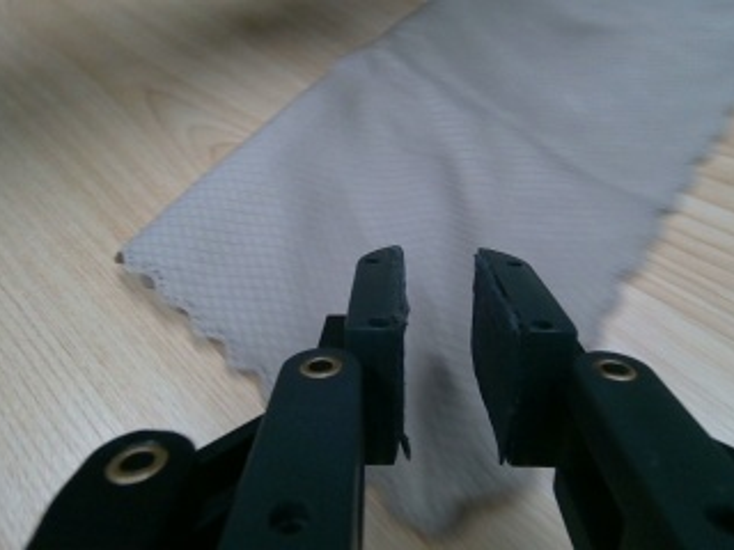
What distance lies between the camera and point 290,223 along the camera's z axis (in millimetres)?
158

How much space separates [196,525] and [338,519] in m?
0.02

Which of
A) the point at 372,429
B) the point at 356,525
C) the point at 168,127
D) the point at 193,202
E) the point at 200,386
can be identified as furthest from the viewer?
the point at 168,127

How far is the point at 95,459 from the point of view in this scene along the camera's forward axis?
62 mm

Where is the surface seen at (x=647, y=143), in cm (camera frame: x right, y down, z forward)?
(9.7, -4.5, 16.5)

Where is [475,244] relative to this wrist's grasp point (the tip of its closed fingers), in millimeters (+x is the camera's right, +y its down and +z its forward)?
(17, -18, 35)

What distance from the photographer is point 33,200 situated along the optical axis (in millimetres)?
174

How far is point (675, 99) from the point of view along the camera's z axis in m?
0.17

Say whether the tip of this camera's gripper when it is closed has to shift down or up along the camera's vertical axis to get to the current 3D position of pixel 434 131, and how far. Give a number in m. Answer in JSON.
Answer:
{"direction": "up", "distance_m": 0.059}

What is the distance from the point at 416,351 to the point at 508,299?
0.174 ft

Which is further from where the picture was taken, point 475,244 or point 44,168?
point 44,168

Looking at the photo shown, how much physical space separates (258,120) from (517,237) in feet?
0.34

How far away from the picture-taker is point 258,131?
179 millimetres

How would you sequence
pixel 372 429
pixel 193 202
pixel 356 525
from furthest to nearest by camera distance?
pixel 193 202 > pixel 372 429 > pixel 356 525

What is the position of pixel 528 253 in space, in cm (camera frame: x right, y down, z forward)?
(4.8, -0.6, 14.4)

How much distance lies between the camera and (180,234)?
0.516ft

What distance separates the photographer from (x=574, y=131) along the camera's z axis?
17.1 cm

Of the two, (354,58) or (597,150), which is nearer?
(597,150)

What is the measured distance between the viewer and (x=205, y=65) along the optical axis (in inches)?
8.20

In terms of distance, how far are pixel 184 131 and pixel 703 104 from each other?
0.19m

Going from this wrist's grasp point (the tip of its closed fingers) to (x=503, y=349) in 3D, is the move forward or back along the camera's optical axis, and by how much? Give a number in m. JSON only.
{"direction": "back", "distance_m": 0.029}

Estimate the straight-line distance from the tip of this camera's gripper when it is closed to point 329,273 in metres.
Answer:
0.05

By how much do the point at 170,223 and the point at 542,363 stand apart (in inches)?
4.98

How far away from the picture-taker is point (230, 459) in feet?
0.23

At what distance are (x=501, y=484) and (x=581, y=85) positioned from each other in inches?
5.83

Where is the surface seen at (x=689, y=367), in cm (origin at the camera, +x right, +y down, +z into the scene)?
(8.3, 2.4, 12.3)
